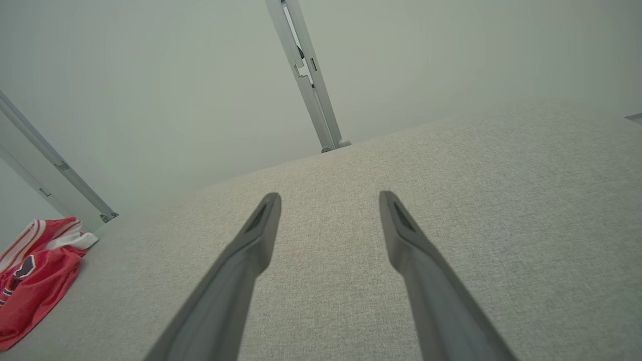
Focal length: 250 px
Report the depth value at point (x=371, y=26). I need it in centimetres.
approx. 64cm
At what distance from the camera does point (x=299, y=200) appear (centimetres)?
approx. 36cm
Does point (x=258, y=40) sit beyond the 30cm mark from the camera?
yep
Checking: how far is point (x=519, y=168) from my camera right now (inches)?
approx. 11in
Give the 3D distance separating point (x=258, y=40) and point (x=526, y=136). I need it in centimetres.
approx. 65cm
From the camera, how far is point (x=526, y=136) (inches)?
approx. 13in
